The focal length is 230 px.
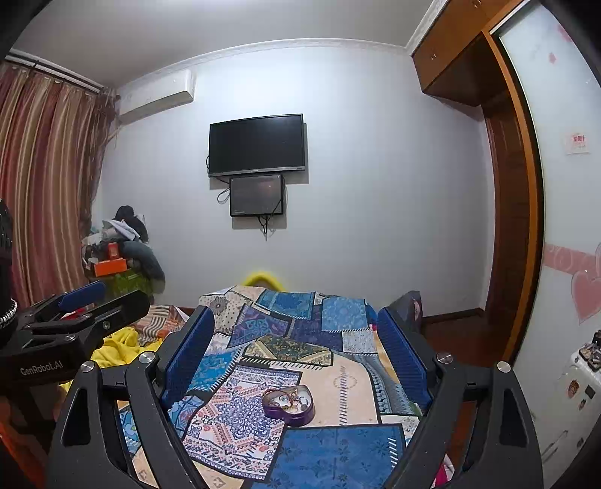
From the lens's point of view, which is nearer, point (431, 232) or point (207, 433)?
point (207, 433)

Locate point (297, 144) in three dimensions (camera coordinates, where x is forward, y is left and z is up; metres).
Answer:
(1.552, -0.033, 0.746)

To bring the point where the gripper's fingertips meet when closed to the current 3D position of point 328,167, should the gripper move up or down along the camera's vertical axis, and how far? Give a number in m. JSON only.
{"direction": "up", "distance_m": 0.638}

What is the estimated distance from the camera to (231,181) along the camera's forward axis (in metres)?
1.615

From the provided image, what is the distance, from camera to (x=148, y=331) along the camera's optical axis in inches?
40.23

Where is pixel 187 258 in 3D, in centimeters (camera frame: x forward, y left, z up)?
(180.5, 88.1, -8.1)

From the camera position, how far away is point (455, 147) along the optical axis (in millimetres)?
1517

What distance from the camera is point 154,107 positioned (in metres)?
1.589

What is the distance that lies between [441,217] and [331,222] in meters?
0.941

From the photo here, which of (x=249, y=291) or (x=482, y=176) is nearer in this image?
(x=249, y=291)

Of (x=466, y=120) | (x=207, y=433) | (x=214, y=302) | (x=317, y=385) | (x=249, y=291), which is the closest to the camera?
(x=207, y=433)

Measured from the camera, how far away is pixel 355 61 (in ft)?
4.817

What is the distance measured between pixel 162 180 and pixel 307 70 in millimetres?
1551

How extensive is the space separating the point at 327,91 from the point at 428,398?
78.15 inches

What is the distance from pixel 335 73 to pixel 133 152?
1974 millimetres

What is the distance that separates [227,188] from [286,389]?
156.8 centimetres

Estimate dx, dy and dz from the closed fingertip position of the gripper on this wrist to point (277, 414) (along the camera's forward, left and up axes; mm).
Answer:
(227, 30, -275)

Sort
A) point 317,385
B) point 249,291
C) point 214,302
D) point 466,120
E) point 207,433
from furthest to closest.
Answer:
1. point 466,120
2. point 249,291
3. point 214,302
4. point 317,385
5. point 207,433

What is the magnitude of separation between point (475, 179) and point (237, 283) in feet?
7.491

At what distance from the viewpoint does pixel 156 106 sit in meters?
1.589

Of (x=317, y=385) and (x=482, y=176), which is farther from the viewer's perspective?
(x=482, y=176)

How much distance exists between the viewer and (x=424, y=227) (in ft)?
5.390

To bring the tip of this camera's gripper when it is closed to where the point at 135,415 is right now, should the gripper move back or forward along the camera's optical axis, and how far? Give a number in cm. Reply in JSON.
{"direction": "back", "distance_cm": 8.0}

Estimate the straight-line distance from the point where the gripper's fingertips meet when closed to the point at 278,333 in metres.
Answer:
0.760

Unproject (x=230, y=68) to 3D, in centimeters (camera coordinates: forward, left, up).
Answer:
(154.6, 55.1, 159.3)

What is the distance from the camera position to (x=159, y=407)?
57 mm

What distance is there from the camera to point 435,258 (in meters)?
1.674
